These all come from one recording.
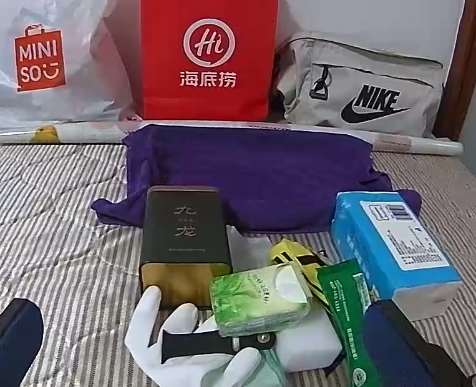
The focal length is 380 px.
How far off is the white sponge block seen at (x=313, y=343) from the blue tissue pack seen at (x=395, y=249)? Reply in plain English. Looks like 129 millimeters.
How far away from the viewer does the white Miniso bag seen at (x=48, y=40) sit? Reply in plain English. 500 millimeters or so.
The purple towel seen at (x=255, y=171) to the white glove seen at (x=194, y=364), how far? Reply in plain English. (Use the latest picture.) 335 millimeters
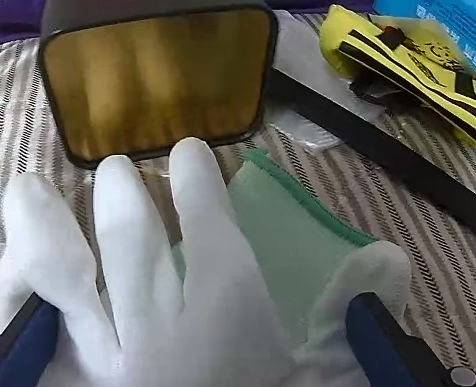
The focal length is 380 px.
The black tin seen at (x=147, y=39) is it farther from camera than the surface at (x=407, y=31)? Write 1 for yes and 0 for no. 0
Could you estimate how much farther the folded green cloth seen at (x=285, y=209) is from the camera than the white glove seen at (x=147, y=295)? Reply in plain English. I'd say 36 millimeters.
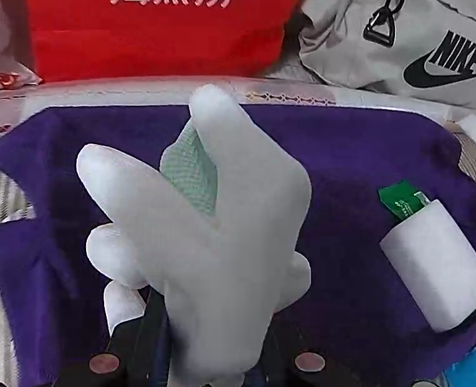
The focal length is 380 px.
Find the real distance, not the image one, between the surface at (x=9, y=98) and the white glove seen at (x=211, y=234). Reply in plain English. Close to 219 millimeters.
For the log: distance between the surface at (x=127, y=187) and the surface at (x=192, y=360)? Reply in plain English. ~45 millimeters
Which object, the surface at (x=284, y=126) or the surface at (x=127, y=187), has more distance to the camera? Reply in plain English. The surface at (x=284, y=126) is further away.
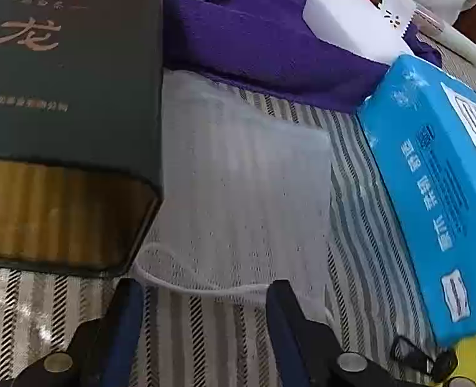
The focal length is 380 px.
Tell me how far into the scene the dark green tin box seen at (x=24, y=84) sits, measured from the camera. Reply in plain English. Its depth is about 74 millimeters.
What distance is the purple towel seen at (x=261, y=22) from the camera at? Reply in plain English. It's 181 millimeters away.
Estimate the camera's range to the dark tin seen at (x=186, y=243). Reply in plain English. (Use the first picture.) Roughly 332 millimeters.
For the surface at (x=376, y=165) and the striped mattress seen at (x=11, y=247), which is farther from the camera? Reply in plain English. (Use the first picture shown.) The surface at (x=376, y=165) is more distant.
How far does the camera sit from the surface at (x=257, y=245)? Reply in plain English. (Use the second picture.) Somewhere near 126 millimeters.
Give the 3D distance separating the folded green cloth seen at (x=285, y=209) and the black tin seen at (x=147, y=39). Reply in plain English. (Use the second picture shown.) They're about 74 millimeters apart.
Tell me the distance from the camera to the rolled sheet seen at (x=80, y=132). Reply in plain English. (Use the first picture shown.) 575 millimeters, roughly.
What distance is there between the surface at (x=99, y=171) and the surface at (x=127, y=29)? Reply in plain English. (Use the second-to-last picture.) The distance is about 228 millimeters.
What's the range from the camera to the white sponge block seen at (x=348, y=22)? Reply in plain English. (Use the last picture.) 241 millimeters from the camera.
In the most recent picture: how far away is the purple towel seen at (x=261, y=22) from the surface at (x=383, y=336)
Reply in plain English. Somewhere around 161 millimeters.
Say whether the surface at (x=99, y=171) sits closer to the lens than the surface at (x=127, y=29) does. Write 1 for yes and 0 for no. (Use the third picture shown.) 1
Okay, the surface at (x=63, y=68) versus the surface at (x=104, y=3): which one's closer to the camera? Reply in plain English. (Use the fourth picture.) The surface at (x=63, y=68), it seems.
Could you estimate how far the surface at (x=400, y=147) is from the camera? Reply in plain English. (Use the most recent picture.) Depth: 200 millimeters.
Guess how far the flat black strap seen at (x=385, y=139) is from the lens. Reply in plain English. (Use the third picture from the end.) Looks like 166 millimeters.
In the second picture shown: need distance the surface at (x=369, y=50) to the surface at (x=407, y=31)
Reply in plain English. Just about 54 millimeters.
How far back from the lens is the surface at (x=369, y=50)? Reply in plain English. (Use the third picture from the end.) 152 millimeters from the camera.
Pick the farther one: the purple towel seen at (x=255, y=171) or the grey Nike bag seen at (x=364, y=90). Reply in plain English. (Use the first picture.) It's the grey Nike bag.
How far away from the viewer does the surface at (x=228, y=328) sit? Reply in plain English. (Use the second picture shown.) Around 97 millimeters.
